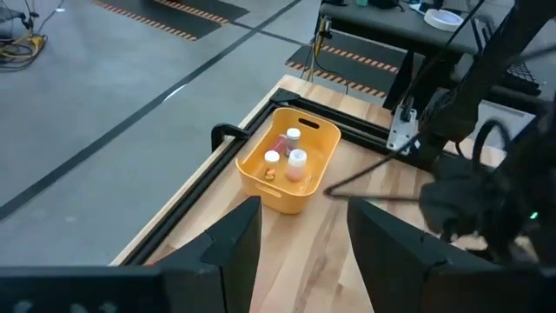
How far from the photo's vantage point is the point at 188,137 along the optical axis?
1.736 metres

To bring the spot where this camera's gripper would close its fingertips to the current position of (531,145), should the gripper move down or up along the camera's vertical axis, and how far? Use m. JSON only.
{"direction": "up", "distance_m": 0.031}

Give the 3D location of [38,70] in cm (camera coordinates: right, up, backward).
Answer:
(-176.6, 64.5, -203.1)

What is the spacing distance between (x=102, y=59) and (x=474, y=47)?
248.1 centimetres

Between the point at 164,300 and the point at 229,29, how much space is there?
10.225ft

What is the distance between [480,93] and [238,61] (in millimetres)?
2210

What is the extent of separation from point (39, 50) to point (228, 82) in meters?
1.515

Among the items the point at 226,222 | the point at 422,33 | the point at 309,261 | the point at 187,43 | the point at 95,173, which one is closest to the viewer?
the point at 226,222

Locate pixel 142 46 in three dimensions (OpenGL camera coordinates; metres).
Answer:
(-1.194, 0.977, -2.422)

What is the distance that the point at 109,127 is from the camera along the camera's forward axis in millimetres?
1723

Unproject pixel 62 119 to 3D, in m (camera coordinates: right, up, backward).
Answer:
(-1.349, 0.246, -1.726)

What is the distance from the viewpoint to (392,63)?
2622 mm

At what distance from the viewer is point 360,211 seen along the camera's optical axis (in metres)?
0.092

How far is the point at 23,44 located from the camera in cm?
223.0

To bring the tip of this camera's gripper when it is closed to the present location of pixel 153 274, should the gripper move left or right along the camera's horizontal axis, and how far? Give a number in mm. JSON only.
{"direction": "left", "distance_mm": 26}

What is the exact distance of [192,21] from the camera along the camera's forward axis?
285.6cm

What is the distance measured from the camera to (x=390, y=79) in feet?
7.910

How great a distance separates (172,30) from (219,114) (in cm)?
133.4

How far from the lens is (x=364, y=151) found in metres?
0.637

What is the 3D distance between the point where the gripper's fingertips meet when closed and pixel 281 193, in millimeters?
339

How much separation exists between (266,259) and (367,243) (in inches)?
14.96

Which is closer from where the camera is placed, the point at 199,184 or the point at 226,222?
the point at 226,222

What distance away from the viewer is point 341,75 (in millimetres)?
2375

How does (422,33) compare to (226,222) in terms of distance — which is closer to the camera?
(226,222)

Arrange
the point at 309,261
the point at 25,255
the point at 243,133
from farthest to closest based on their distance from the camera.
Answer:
the point at 25,255, the point at 243,133, the point at 309,261

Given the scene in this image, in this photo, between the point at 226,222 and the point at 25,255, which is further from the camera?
the point at 25,255

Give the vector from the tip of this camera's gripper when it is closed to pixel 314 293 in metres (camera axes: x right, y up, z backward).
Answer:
(0.039, -0.179, -0.304)
